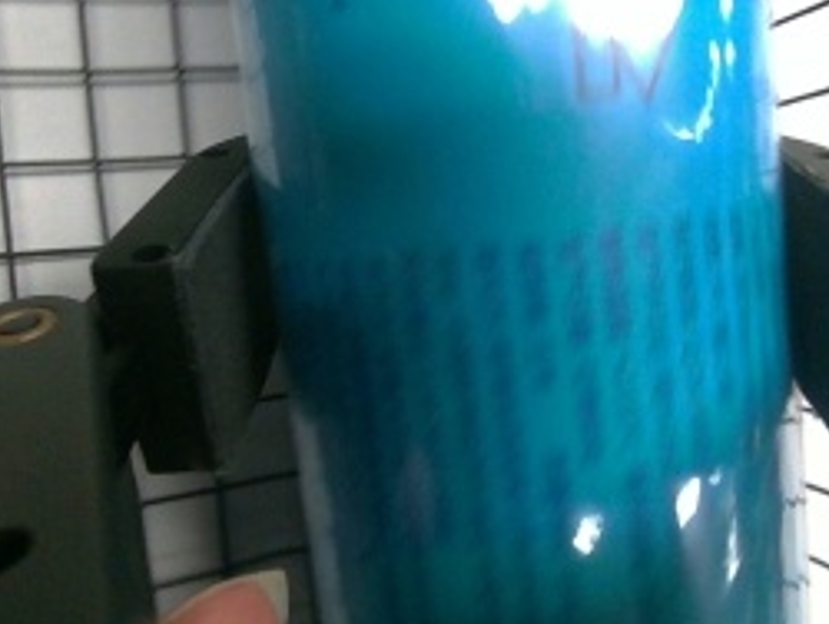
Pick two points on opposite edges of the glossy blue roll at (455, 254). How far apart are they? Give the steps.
Physical size ≈ 6.0 cm
Edge pixels: (275, 266), (778, 233)
Apparent size = √((778 − 275)² + (266 − 233)²) = 504 px
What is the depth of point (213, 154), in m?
0.100
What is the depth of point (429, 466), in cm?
7.6
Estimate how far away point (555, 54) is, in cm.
7.0
